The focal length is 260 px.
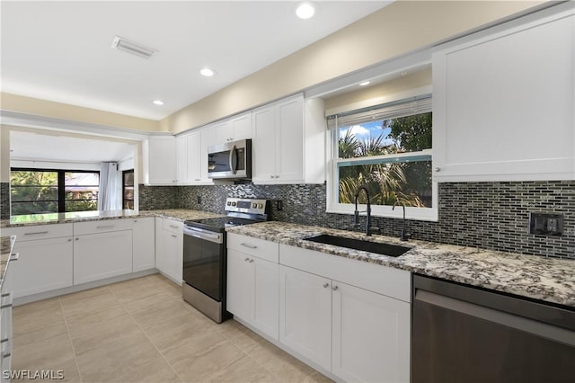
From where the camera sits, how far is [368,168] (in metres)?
2.29

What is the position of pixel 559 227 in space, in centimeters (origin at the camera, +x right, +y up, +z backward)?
(146, -19, -138)

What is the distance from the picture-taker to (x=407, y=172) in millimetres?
2053

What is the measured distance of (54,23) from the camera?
1.92 m

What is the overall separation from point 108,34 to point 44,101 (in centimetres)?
222

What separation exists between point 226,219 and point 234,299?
1.00 meters

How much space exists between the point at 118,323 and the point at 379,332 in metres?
2.40

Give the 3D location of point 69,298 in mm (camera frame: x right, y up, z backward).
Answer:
(-2550, -1246, -3008)

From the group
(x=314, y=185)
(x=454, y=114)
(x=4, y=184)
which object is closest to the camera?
(x=454, y=114)

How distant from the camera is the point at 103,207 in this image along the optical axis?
6.77 m

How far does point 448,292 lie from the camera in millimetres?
1192

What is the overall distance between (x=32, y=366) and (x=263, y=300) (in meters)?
1.70

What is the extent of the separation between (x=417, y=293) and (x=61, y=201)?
786 centimetres

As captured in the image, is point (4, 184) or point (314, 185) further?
point (4, 184)

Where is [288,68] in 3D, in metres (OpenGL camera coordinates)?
(0.01, 1.14, -2.39)

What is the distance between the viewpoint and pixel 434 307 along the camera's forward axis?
4.04 feet

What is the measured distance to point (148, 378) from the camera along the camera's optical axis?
5.75 ft

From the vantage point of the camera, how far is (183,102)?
3.72m

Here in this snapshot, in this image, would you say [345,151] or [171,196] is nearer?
[345,151]

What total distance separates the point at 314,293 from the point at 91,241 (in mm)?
3040

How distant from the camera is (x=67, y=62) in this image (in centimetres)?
249

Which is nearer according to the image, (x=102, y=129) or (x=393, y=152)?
(x=393, y=152)

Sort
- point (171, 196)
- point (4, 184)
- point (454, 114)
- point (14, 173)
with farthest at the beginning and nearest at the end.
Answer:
point (14, 173), point (171, 196), point (4, 184), point (454, 114)
